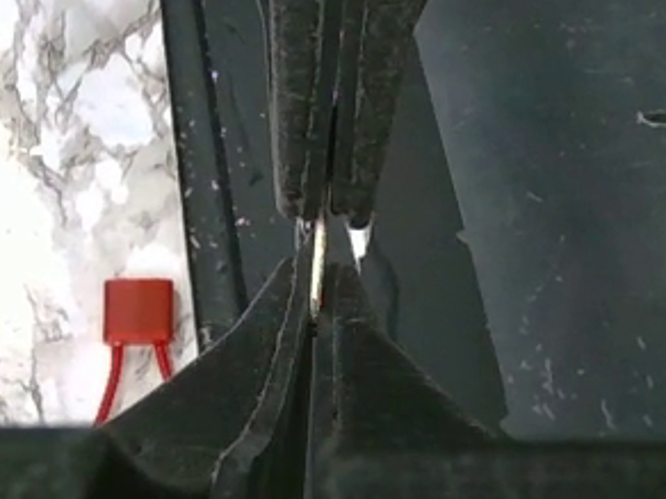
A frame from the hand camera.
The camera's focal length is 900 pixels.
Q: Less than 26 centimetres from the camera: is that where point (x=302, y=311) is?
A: yep
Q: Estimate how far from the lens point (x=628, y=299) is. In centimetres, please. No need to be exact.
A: 49
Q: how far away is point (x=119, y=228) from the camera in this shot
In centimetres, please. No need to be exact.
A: 47
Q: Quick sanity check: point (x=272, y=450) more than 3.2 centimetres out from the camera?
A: yep
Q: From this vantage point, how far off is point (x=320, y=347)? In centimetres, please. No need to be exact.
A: 11
